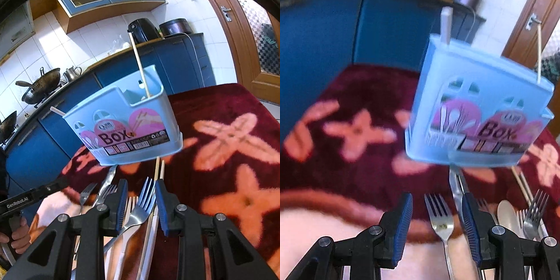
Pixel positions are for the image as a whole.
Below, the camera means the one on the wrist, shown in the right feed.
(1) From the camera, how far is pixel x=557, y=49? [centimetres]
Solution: It's 97.3 centimetres away.
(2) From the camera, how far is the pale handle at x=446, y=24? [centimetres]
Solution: It's 11.6 centimetres away.
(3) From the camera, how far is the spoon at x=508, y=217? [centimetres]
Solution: It's 16.8 centimetres away.
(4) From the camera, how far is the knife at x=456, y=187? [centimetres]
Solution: It's 19.5 centimetres away.
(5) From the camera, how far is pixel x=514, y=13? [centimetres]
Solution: It's 103.1 centimetres away.
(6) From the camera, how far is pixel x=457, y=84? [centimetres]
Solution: It's 15.5 centimetres away.
